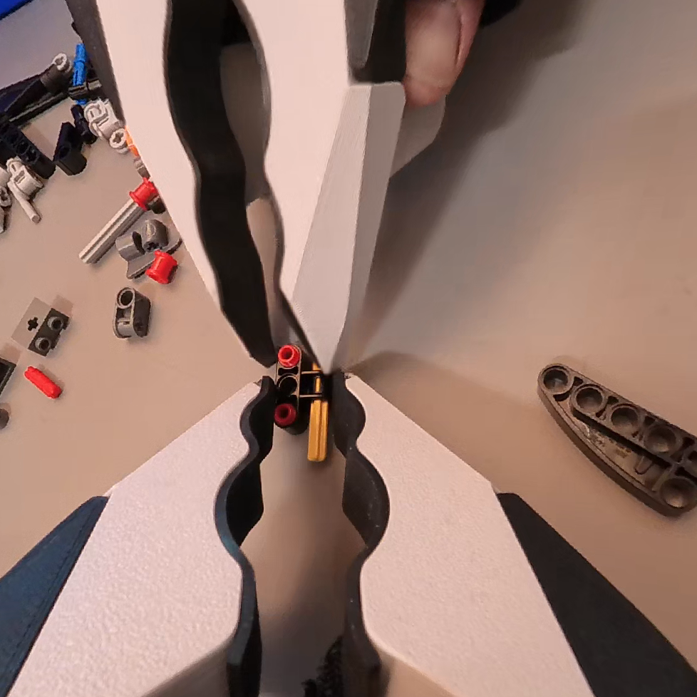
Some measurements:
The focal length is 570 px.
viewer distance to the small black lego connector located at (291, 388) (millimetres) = 155
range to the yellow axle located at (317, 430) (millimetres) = 145
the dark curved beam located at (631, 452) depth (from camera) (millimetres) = 125
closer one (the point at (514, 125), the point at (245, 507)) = point at (245, 507)
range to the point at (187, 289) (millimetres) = 182
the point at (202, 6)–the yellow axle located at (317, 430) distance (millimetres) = 95
